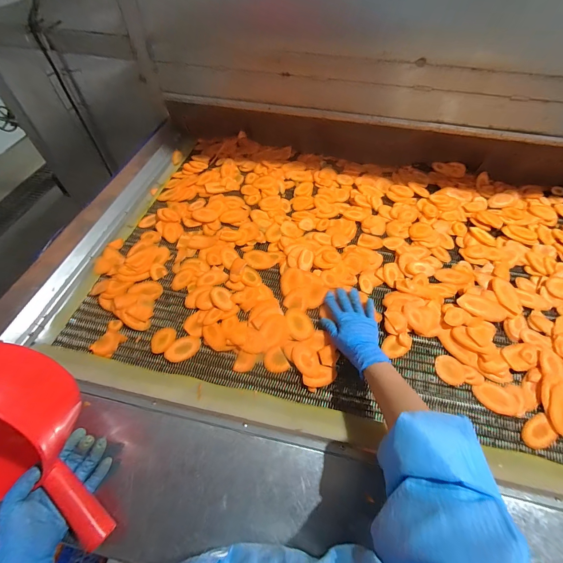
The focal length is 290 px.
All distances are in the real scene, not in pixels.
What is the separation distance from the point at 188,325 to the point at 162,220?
0.32m

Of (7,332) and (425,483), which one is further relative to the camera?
(7,332)

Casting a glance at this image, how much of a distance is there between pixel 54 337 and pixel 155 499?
1.314 feet

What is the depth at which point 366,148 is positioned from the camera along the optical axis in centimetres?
98.2

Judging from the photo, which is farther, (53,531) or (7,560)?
(53,531)

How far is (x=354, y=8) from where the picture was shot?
0.65 metres

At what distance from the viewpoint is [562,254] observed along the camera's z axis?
2.436 ft

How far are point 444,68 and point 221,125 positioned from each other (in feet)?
2.27

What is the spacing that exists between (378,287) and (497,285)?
275 mm

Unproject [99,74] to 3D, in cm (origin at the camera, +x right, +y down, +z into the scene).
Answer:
(-62.3, -71.2, 100.0)

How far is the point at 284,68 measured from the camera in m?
0.78

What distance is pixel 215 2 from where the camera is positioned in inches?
27.53

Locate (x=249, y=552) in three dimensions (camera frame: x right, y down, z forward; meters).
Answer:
(-0.035, 0.298, 0.320)

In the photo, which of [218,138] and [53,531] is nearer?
[53,531]

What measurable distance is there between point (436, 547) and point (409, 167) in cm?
97.4

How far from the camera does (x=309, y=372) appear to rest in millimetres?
572

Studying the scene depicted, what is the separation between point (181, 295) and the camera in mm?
670

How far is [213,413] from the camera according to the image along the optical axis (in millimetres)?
501

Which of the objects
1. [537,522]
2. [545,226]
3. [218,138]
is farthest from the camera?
[218,138]

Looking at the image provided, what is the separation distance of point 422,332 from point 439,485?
354 mm

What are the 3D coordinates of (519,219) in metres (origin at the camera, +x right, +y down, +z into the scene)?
(0.657, -0.170, 0.803)

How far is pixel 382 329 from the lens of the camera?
622 millimetres

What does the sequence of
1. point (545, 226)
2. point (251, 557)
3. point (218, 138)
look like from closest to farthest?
1. point (251, 557)
2. point (545, 226)
3. point (218, 138)
